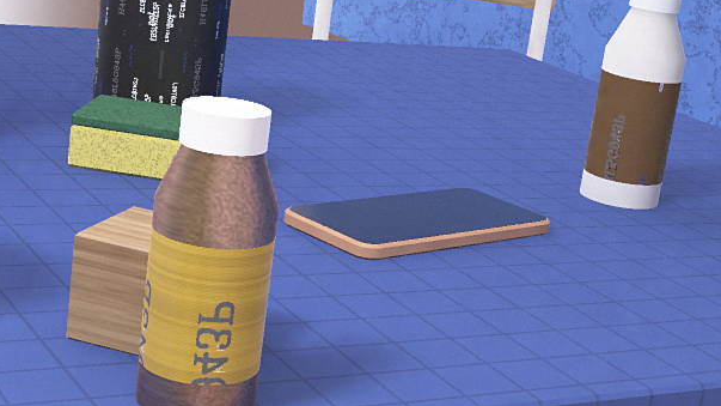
range to the bottle at 209,267 = 0.493 m
range to the phone at 415,223 = 0.761 m
range to the spot at 134,244 = 0.552 m
range to the spot at 456,168 = 0.927 m
